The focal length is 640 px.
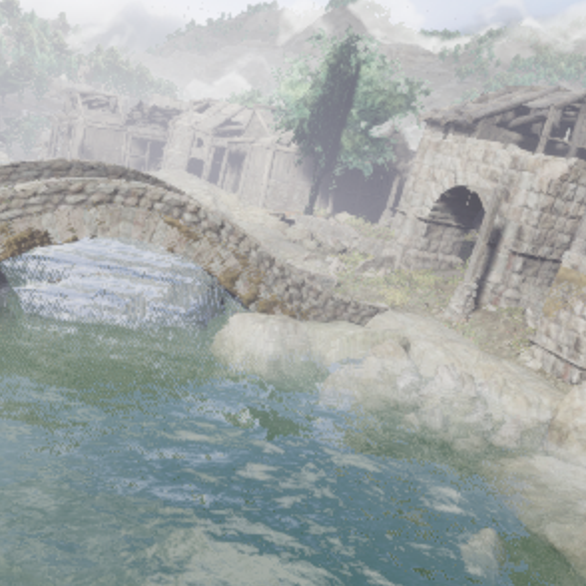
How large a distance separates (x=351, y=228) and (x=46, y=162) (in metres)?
25.0

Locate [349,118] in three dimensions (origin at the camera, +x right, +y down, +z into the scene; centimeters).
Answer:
(398, -1231, 4556)

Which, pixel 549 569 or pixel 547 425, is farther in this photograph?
pixel 547 425

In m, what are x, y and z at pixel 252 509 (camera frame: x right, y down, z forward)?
(-0.83, 4.35, 12.70)

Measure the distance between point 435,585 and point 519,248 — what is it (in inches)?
641

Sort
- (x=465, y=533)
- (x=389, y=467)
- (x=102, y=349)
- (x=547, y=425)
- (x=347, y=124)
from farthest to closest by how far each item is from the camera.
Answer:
(x=347, y=124)
(x=102, y=349)
(x=547, y=425)
(x=389, y=467)
(x=465, y=533)

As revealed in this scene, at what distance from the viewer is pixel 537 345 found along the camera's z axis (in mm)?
20995

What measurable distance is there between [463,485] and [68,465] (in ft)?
28.4

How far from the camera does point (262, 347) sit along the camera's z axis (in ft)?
64.8

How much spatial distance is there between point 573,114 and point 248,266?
3144 centimetres

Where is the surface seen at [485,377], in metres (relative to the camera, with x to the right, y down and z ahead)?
(6.06, 2.69, 20.25)

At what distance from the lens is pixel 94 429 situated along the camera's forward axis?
47.1 feet

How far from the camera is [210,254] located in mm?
20045

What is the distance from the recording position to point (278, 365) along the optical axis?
64.3 ft

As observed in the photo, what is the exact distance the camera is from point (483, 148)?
87.5 feet

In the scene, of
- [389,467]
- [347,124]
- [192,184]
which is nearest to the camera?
[389,467]

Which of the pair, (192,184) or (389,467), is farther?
(192,184)

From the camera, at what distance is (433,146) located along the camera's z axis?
28915 millimetres

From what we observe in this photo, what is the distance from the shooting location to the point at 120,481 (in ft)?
41.7

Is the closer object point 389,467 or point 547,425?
point 389,467

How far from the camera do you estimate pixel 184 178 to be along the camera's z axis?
2051 inches

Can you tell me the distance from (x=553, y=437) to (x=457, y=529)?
4.44 metres

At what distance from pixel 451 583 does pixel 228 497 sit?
15.0 feet
